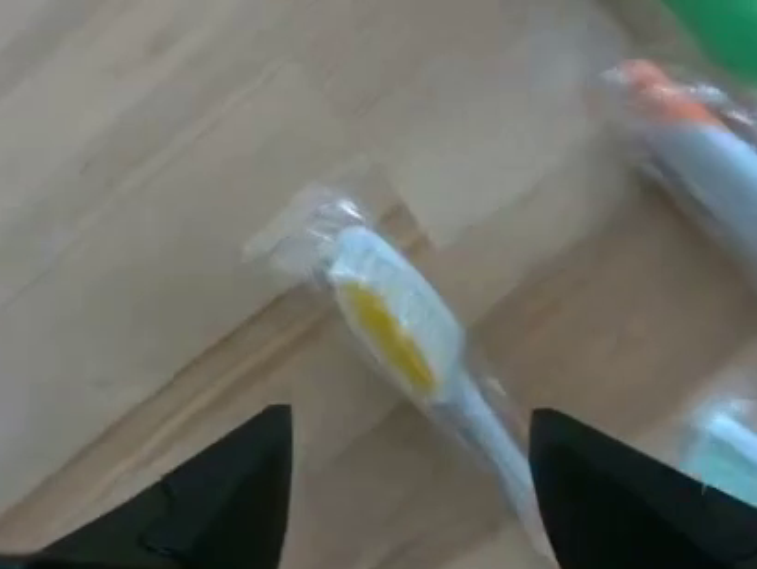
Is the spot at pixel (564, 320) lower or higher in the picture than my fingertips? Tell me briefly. In the picture, the spot at pixel (564, 320) appears higher than the fingertips.
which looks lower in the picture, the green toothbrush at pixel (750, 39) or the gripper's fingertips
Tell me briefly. In the picture, the gripper's fingertips appear lower than the green toothbrush at pixel (750, 39).
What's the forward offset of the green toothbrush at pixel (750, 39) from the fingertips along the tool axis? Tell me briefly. 1.7 cm along the approach axis.
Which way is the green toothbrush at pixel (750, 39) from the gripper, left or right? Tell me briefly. Easy: right.
